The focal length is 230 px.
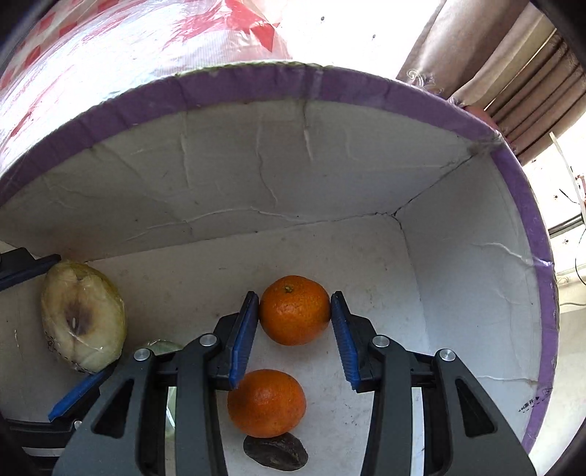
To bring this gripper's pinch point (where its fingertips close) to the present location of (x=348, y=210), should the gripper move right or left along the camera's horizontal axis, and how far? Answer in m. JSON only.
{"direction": "right", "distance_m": 0.036}

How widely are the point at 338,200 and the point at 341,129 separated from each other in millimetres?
61

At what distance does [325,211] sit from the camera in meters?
0.15

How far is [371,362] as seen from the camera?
0.07 metres

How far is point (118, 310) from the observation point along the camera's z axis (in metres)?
0.09

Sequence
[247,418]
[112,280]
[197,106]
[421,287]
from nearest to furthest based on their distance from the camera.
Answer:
[197,106] < [247,418] < [112,280] < [421,287]

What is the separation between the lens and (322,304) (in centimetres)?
11.1

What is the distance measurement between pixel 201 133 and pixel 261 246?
0.09m

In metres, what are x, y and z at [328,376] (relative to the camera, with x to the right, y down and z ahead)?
(0.023, 0.090, 0.132)

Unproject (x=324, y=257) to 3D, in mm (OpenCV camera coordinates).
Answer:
(21, 10, 155)

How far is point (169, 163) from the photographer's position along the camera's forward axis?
7.2 centimetres

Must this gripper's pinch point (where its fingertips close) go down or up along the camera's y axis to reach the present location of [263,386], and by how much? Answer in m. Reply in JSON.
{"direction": "down", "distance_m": 0.035}

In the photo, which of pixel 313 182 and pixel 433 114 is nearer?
pixel 433 114

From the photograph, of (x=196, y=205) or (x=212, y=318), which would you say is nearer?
(x=196, y=205)

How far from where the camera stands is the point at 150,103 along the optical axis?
4.7cm

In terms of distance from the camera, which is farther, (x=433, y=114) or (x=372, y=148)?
(x=372, y=148)

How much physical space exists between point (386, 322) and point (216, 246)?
0.13 m

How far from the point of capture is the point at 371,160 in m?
0.10

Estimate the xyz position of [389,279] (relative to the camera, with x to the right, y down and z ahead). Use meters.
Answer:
(0.071, 0.028, 0.157)

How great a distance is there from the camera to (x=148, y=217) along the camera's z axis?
10.0 cm

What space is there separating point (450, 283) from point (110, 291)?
0.21 meters

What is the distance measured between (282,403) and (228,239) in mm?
106

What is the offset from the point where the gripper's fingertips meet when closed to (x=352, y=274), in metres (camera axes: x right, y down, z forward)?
(0.040, -0.014, 0.025)

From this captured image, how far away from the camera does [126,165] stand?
0.06m

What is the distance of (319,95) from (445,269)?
137 millimetres

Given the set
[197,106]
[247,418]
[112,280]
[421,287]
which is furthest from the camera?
[421,287]

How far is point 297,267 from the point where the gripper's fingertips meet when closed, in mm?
29
